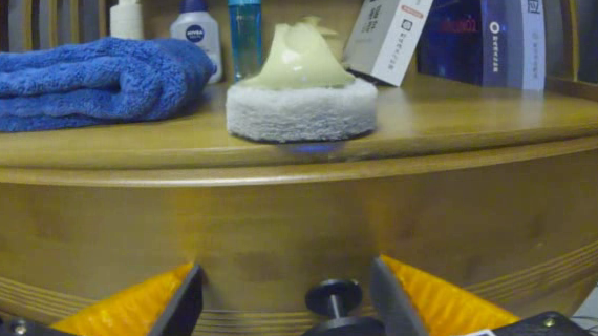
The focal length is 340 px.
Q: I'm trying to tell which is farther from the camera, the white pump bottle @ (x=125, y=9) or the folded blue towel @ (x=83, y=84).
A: white pump bottle
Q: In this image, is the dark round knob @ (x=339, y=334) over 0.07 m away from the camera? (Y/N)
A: Y
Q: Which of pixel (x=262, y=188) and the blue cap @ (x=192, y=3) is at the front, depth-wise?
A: pixel (x=262, y=188)
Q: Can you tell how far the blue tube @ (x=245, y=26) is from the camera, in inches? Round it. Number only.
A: 14
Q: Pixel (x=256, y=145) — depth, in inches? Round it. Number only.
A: 6
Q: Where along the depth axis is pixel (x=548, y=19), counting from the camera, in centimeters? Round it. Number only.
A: 25
